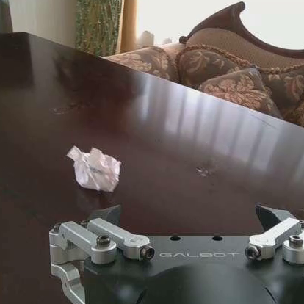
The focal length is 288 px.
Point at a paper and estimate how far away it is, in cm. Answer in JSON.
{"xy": [95, 169], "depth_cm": 26.6}
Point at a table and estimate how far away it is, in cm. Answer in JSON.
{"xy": [17, 114], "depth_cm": 37.3}
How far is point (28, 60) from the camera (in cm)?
55.5
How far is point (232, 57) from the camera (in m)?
1.550
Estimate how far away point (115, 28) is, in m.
2.057
